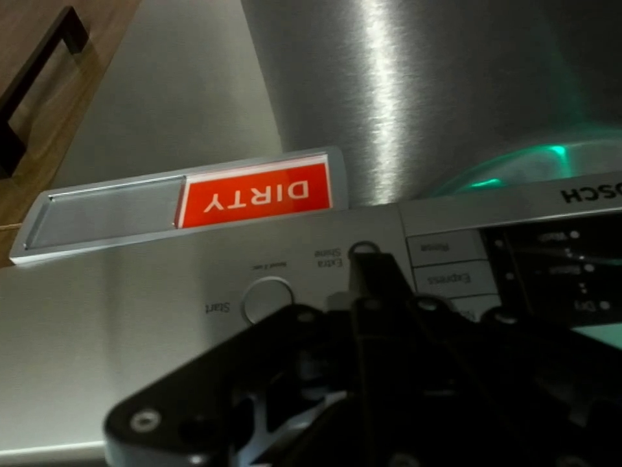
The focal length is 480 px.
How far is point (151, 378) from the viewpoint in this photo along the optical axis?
0.596 feet

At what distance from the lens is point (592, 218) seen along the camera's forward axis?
0.640ft

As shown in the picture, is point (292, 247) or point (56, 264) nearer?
point (292, 247)

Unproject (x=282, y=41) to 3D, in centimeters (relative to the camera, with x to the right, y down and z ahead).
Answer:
(-2.3, -14.9, 36.8)

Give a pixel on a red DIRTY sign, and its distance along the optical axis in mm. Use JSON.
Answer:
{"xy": [256, 193], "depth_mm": 244}

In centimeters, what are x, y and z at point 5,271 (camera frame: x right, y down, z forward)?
(-15.4, 1.9, 23.2)

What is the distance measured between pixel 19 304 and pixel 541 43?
0.338 meters

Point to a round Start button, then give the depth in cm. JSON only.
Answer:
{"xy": [267, 299], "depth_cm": 19.4}

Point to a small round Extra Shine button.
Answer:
(364, 247)

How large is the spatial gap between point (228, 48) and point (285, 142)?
13.9cm

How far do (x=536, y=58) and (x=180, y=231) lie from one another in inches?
9.47

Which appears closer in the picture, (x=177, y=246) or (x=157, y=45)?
(x=177, y=246)

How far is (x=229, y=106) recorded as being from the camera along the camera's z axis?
0.316m

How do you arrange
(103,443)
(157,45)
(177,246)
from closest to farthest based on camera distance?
(103,443) < (177,246) < (157,45)

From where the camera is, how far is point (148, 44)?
1.313 ft

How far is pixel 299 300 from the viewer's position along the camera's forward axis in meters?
0.191

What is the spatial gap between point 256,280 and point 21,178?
0.764ft

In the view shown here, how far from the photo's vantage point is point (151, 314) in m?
0.200

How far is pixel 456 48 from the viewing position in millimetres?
324

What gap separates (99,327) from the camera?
0.658 feet
